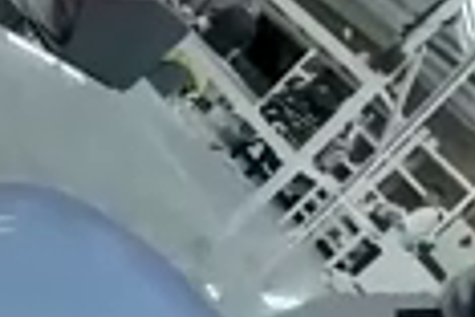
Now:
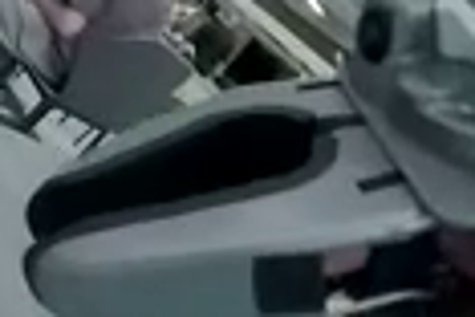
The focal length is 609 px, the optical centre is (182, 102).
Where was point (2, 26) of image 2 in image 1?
out of view
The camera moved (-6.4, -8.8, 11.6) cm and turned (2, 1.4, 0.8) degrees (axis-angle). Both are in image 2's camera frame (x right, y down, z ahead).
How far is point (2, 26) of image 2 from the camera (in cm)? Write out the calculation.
In image 1: out of view, so can't triangulate
Estimated depth ≈ 207.0 cm
